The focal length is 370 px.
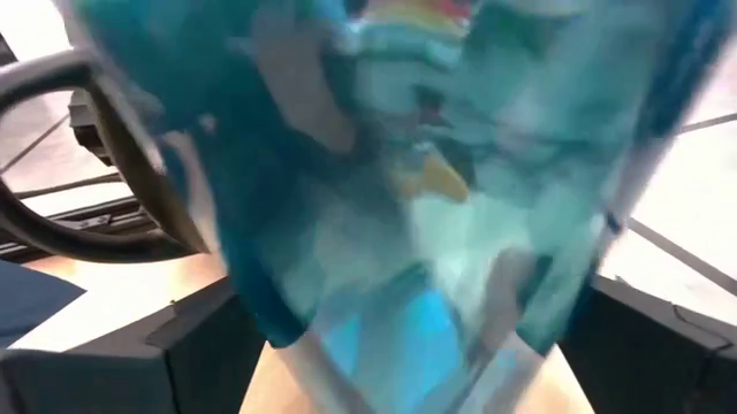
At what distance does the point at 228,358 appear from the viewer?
0.255 feet

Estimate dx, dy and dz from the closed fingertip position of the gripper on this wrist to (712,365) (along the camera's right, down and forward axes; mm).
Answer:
(42, 5, -52)

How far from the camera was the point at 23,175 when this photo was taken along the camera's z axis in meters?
2.848

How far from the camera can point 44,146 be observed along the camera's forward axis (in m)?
3.332

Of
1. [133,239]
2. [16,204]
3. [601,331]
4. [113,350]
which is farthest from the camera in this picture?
[133,239]

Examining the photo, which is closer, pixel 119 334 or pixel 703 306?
pixel 119 334

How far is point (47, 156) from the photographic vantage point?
3111 mm

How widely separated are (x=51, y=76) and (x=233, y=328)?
0.091 m

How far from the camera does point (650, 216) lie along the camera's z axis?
1542 mm

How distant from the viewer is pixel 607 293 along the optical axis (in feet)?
0.256

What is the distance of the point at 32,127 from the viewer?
149.74 inches

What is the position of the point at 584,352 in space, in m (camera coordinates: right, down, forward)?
(0.049, 0.033, 0.085)

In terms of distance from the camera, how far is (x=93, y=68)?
0.110 m

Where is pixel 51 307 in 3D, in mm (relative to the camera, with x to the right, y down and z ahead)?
(-261, 80, 303)

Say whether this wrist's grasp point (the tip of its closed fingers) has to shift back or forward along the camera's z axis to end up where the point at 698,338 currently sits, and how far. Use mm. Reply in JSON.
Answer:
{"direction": "back", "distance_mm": 48}

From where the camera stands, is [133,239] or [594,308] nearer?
[594,308]

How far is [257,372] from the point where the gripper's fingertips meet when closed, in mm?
59

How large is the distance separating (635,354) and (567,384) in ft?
0.146

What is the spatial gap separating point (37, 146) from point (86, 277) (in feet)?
13.303

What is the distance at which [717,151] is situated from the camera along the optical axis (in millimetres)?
1894

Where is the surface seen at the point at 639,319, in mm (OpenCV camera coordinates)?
(51, 21, 70)

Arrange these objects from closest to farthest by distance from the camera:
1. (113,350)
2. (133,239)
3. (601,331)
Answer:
(113,350), (601,331), (133,239)

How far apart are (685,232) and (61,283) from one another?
1872mm

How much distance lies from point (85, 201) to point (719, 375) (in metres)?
0.664

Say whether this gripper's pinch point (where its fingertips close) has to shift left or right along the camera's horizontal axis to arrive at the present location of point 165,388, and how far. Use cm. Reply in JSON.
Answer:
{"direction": "left", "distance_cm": 4.3}

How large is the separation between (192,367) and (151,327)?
0.033 feet
